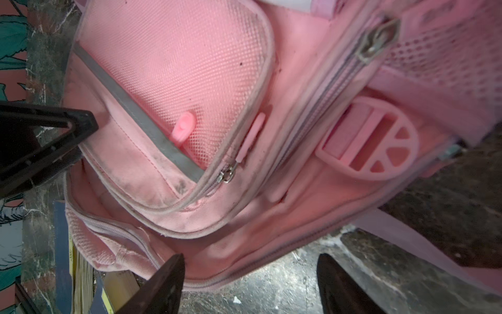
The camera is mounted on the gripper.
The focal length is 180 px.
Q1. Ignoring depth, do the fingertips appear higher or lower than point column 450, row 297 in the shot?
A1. higher

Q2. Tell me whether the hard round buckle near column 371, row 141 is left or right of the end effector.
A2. right

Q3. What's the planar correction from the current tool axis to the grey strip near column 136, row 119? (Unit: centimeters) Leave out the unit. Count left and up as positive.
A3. (8.2, 5.5)

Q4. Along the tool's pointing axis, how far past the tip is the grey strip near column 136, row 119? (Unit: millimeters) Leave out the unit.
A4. 70

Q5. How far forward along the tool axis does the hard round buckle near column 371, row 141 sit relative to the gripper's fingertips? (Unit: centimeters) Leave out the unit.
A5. 1.3

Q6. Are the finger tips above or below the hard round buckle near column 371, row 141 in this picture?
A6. below

